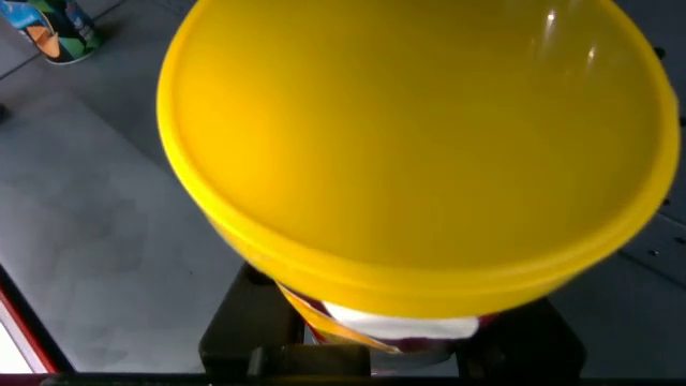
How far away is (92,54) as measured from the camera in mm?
381

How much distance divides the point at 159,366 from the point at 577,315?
254 mm

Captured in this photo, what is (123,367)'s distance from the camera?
0.22m

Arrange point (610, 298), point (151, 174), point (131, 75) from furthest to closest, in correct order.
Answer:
1. point (131, 75)
2. point (151, 174)
3. point (610, 298)

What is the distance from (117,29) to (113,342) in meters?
0.35

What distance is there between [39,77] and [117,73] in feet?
0.29

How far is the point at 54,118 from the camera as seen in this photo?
1.110 ft

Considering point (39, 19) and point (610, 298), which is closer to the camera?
point (610, 298)

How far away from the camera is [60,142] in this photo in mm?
322

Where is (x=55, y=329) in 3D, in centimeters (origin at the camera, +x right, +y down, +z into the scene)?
(-19.0, 9.2, 23.5)

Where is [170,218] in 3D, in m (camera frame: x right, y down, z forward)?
(-0.130, 0.019, 0.270)

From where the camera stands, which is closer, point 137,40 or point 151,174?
point 151,174

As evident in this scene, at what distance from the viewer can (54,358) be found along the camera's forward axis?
23.1 centimetres

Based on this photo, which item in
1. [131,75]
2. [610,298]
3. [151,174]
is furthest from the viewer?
[131,75]

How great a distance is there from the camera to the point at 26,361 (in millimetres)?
231

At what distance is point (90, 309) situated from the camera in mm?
240

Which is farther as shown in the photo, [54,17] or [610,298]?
[54,17]

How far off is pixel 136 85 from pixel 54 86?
0.09 m

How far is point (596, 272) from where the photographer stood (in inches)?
8.43

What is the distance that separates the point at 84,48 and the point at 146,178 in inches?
7.80

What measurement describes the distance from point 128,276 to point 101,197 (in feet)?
0.26

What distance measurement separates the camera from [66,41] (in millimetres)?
359

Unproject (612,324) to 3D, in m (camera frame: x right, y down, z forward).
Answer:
(0.156, 0.075, 0.199)
